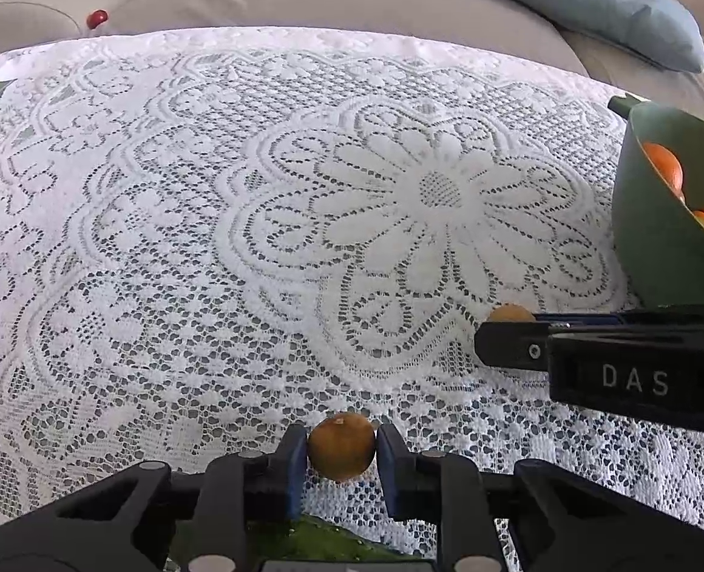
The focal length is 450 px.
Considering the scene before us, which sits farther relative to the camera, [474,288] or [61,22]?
[61,22]

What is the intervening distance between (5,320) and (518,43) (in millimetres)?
615

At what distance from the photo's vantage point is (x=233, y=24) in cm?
47.4

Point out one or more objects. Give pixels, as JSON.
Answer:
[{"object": "white lace tablecloth", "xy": [162, 226]}]

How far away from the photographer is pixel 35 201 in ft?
0.812

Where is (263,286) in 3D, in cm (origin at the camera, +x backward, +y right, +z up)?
(-21.7, -4.3, 0.0)

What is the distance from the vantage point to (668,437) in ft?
0.596

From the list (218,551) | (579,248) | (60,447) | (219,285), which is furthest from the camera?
(579,248)

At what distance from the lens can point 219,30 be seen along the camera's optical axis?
1.431ft

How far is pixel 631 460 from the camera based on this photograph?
0.569 feet

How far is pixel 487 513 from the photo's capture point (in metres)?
0.073

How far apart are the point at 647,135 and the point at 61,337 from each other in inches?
14.36

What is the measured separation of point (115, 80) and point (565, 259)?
16.11 inches

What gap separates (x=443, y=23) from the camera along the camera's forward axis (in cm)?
50.1

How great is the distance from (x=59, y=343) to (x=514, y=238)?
9.98 inches

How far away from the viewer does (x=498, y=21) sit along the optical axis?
21.33 inches

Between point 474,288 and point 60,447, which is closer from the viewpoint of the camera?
point 60,447

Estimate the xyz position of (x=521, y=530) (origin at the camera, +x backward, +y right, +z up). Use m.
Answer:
(-0.082, 0.037, -0.052)
